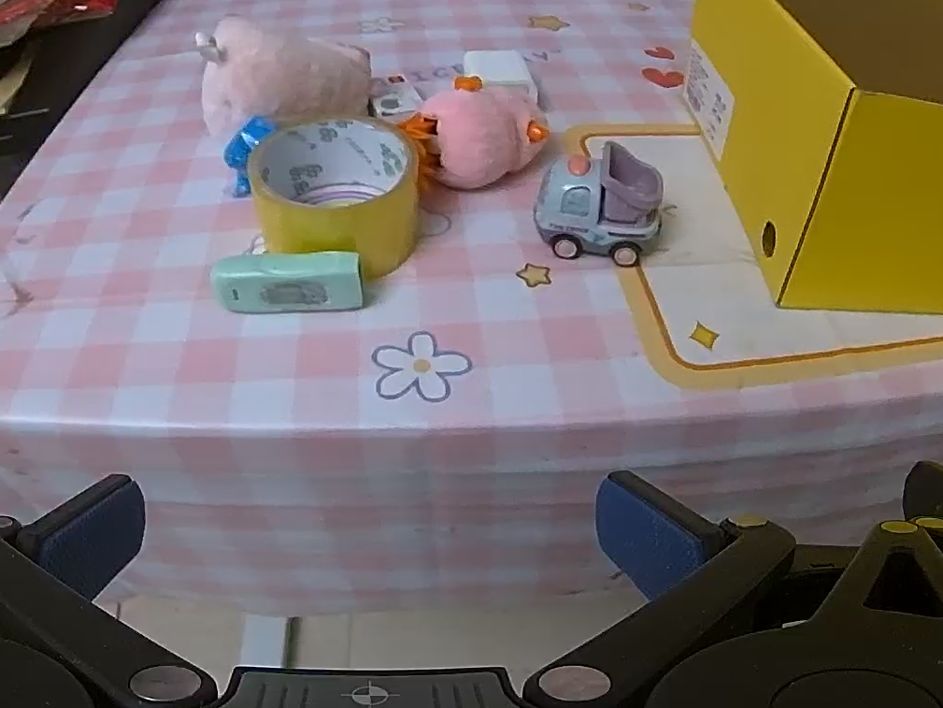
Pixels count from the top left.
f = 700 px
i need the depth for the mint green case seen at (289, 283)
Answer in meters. About 0.30 meters.
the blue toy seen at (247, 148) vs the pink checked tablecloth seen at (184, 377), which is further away The blue toy, by depth.
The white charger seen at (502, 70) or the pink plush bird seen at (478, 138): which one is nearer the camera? The pink plush bird is nearer the lens.
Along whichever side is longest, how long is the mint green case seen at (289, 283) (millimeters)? I'd guess 66 millimeters.
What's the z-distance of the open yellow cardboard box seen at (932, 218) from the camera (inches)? Roughly 9 inches.
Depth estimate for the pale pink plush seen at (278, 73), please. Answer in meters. Approximately 0.36 meters.
